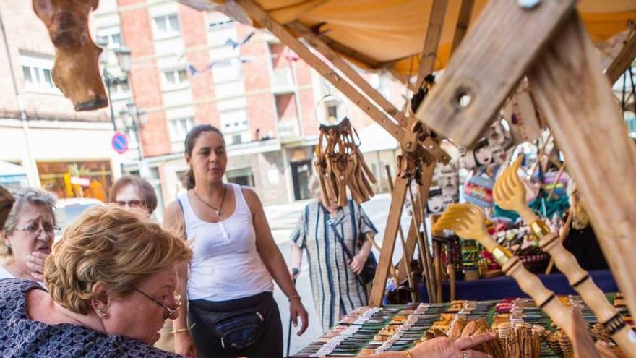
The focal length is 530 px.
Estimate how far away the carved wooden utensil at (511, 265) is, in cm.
104.9
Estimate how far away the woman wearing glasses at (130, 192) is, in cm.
253.1
